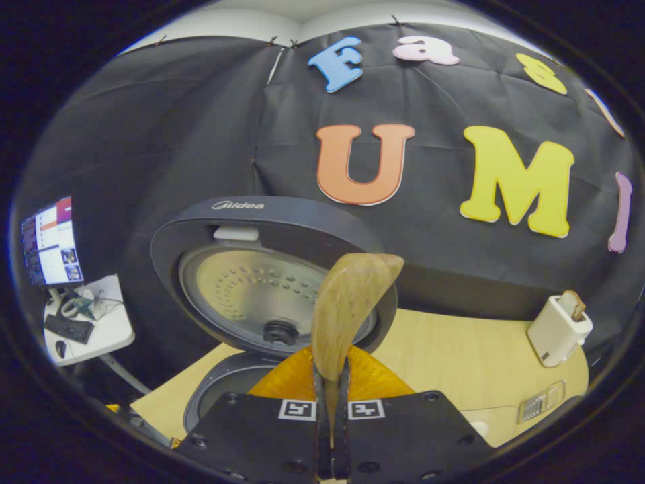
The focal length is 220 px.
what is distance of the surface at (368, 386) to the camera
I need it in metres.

0.078 m

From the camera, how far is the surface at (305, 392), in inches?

3.0 in

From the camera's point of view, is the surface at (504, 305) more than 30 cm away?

yes

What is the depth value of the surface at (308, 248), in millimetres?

112 mm

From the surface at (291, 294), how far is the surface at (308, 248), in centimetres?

7.4 cm

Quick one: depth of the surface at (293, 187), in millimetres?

775 mm

